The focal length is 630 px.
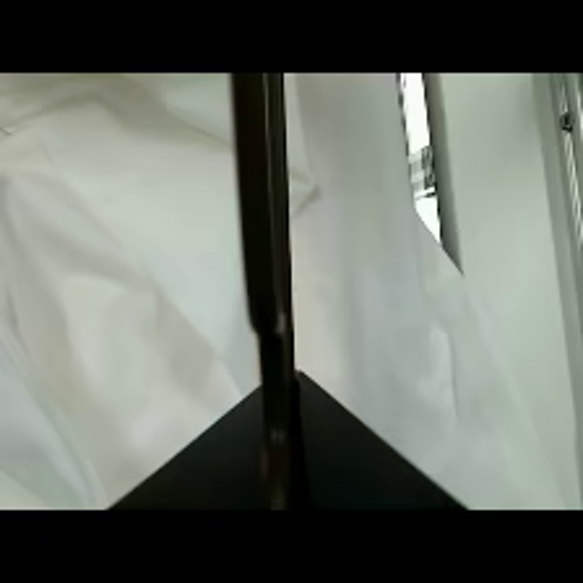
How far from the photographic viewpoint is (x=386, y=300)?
320 millimetres

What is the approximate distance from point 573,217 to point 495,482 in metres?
0.157

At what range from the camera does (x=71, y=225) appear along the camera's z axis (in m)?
0.280

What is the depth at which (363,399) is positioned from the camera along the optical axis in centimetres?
31.3

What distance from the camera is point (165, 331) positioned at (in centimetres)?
28.5

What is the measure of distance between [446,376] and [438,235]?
0.244 ft

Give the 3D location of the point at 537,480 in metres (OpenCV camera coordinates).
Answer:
(0.145, 0.097, 0.341)

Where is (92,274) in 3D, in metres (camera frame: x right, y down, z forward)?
(-0.080, -0.012, 0.279)

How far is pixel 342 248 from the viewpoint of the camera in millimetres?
314

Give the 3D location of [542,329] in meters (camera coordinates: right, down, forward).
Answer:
(0.151, 0.015, 0.348)

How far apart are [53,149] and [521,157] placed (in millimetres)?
249

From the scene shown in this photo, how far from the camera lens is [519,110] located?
35.3 cm

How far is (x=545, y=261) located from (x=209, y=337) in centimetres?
19.6

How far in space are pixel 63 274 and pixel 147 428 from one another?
0.254 feet

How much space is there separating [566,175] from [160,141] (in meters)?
0.231

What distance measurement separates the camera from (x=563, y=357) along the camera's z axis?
1.152 ft

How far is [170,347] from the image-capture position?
0.285 meters

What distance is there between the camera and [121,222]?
286 mm
